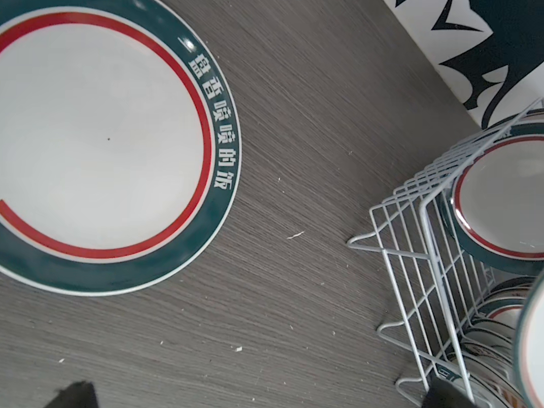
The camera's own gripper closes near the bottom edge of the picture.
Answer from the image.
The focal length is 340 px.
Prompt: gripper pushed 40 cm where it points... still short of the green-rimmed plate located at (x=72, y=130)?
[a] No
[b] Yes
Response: [a]

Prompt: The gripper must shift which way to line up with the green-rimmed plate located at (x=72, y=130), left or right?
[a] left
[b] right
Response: [a]

